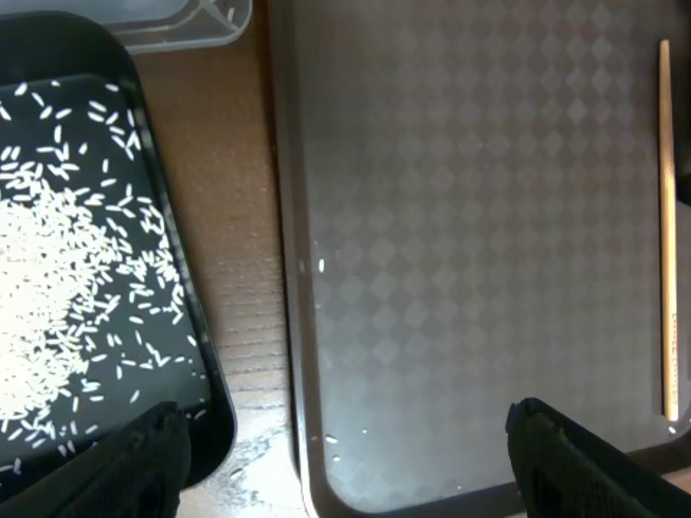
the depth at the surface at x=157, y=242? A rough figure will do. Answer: roughly 21 cm
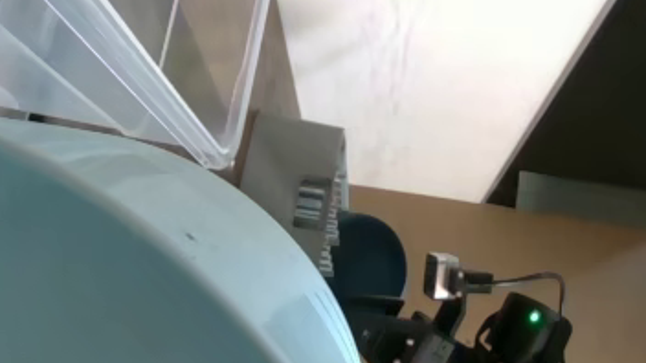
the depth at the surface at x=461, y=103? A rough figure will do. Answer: roughly 87 cm
